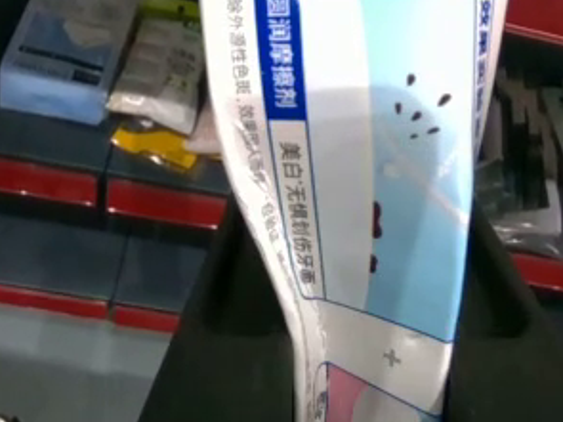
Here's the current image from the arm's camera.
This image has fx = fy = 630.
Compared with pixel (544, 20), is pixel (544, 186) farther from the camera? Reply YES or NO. YES
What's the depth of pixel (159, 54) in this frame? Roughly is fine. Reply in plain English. Estimated at 764 mm.
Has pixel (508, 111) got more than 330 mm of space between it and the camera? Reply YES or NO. YES
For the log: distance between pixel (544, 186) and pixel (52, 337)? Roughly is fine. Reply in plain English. Roughly 860 mm.
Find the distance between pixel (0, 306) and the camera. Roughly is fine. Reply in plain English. I'd estimate 1142 mm.
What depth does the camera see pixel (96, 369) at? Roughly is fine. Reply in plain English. It's 1145 mm away.
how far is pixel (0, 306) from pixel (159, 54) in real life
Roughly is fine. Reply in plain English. I get 630 mm.
